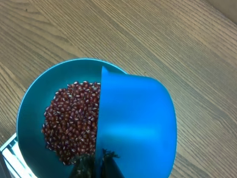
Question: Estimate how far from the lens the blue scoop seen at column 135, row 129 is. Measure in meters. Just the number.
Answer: 0.103

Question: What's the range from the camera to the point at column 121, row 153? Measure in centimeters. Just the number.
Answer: 10.0

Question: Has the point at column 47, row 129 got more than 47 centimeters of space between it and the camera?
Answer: No.

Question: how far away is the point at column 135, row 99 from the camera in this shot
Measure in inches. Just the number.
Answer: 4.2

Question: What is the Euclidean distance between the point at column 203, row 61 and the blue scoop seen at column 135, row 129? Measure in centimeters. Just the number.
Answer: 32.4

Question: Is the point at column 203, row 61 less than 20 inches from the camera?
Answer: Yes.

